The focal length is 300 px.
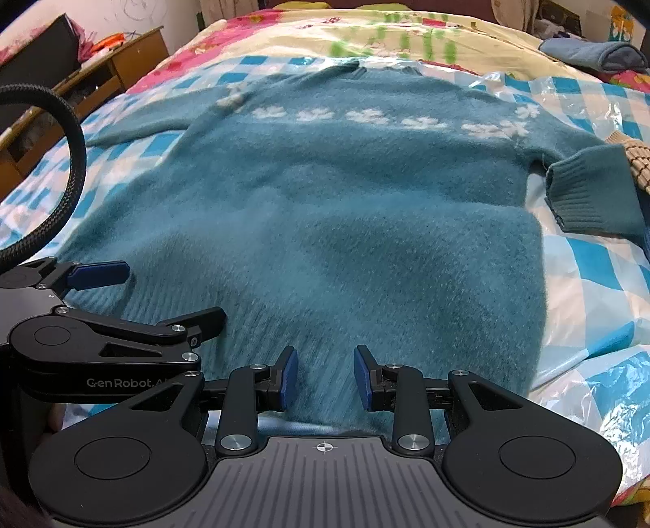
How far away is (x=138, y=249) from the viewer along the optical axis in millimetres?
229

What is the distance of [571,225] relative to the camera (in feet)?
0.783

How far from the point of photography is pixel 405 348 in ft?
0.561

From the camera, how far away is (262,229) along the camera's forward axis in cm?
24.5

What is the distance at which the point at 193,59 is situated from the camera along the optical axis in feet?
2.383

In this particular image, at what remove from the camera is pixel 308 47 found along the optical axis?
0.552 meters

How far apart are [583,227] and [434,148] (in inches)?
7.42

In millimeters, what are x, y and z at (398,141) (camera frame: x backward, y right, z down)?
(-301, 79, -156)

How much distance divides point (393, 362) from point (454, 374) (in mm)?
84

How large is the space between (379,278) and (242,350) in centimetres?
9.8

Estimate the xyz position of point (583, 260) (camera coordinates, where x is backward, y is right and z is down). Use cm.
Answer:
(-20.3, 23.4, -2.1)

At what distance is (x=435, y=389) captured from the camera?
84 millimetres

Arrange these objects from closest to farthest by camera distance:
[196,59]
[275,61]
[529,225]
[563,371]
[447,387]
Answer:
[447,387], [563,371], [529,225], [275,61], [196,59]

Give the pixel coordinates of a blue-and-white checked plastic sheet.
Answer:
[601,276]

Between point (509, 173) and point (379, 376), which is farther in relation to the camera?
point (509, 173)

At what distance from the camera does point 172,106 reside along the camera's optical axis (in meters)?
0.436

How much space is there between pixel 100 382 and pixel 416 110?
42.5cm

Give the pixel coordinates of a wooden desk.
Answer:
[102,77]

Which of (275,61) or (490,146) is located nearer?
(490,146)

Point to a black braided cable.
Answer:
(78, 162)
